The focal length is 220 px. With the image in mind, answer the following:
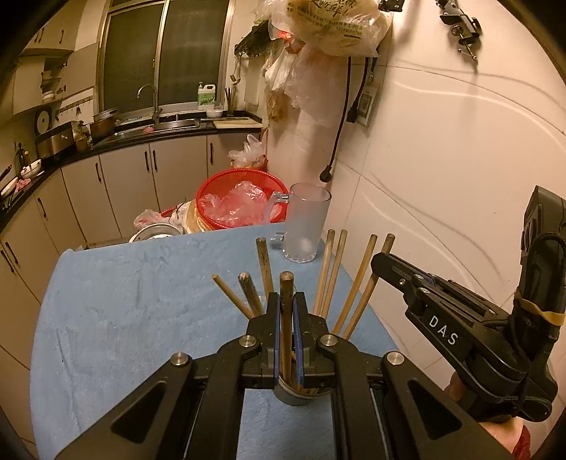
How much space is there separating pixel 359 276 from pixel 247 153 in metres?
1.027

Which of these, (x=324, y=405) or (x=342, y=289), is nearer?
(x=324, y=405)

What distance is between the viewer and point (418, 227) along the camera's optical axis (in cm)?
37.7

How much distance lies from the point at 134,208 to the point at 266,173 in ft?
3.415

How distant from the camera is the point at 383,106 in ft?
1.255

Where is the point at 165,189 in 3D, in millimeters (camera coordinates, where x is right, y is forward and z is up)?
(-780, 1259, 350)

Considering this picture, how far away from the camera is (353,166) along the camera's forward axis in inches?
21.24

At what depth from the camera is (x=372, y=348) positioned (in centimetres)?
31.8

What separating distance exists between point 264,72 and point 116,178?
3.644 feet

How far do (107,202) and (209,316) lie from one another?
4.606 feet

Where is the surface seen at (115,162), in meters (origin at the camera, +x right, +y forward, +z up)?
(-1.045, 0.992, 0.502)

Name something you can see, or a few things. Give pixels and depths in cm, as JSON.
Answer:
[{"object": "blue-clothed worktop", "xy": [142, 301], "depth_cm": 32.3}]

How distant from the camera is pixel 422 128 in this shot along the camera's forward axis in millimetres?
312

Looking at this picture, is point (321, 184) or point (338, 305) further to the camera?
point (321, 184)

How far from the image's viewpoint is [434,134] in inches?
11.44

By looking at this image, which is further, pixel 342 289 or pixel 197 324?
pixel 342 289

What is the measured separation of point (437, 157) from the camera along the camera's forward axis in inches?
11.82

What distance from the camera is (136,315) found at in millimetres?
300
